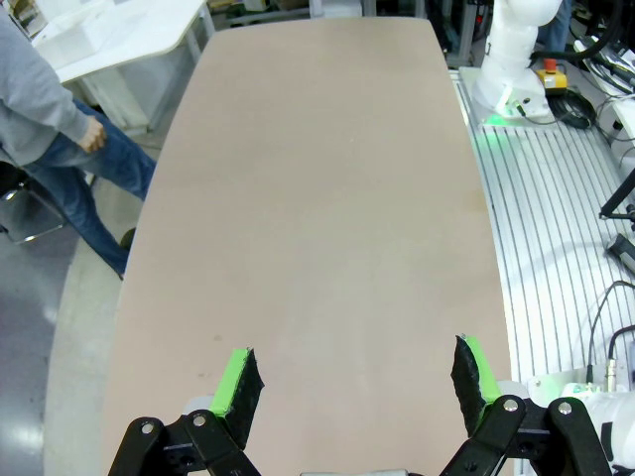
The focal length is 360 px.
depth of the bare beige tabletop at (326, 197) (centimeters): 57.6
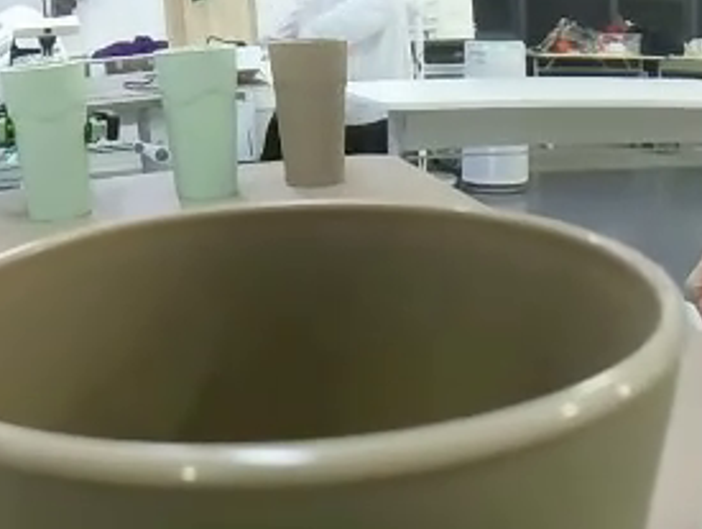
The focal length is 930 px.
depth of the point at (506, 24) (centimeters): 519.4
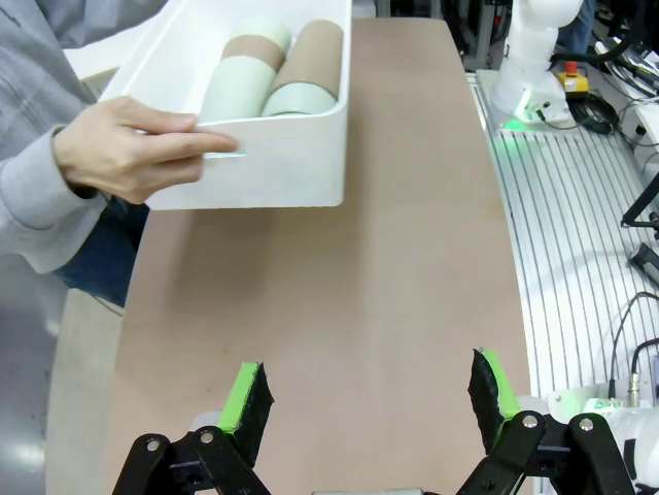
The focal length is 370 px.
depth of the point at (151, 320) (centimeters): 52.0
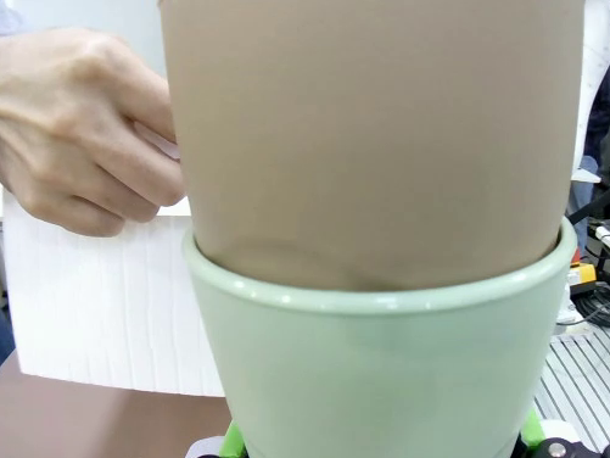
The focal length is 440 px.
depth of the tan cup at (373, 116) (centimeters): 5.7
